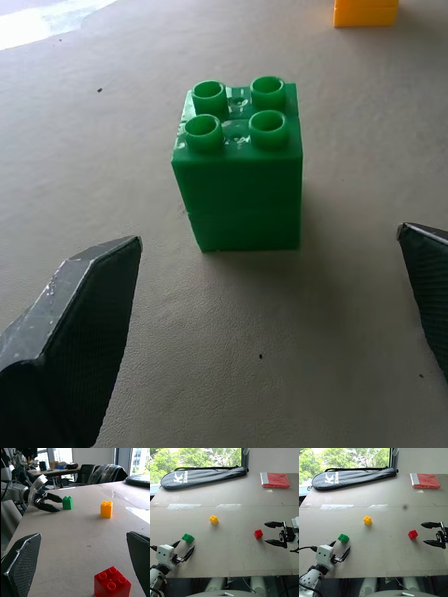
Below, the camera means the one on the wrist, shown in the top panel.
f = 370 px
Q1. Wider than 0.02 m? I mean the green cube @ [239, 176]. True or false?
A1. true

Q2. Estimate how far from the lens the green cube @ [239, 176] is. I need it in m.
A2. about 0.093 m

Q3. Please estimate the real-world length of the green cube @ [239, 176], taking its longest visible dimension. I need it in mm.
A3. about 48 mm

